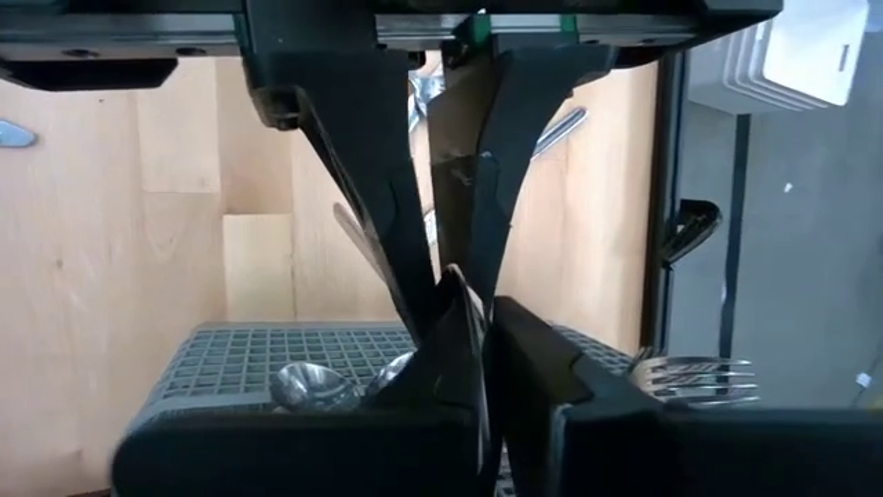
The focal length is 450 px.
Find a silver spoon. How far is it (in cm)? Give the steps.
Location: (311, 388)
Opposite edges: (271, 387), (355, 387)
Size in the image = 355 - 271 = 84 px
True size: about 4.2 cm
Distance from the camera = focal length * true size / size in the image = 450 * 4.2 / 84 = 22.5 cm
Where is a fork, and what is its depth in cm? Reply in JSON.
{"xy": [691, 377], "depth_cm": 25.3}
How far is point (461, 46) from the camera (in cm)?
11.3
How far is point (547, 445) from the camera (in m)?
0.065
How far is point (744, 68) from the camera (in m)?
1.233
